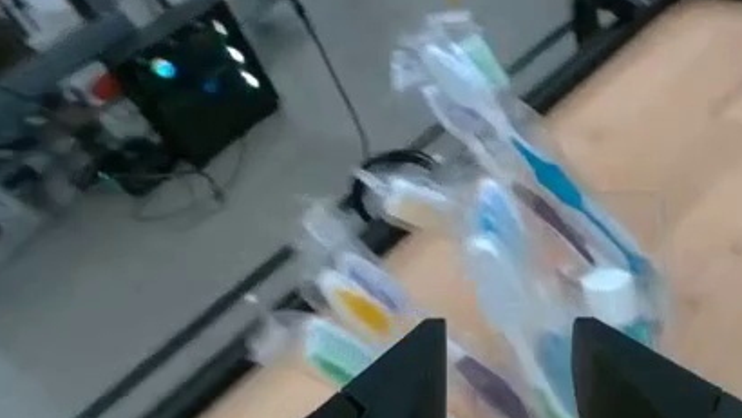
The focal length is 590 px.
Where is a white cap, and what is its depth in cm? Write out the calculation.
Position in the image: (614, 303)
Edge pixels: (587, 308), (634, 285)
Size in pixels = √((634 - 587)² + (308 - 285)²) = 52 px
Physical size ≈ 2.3 cm
Depth = focal length × physical size / size in pixels = 590 × 2.3 / 52 = 26.1 cm
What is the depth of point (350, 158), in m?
2.060
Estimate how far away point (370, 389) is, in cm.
7.6
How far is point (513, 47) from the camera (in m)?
2.236
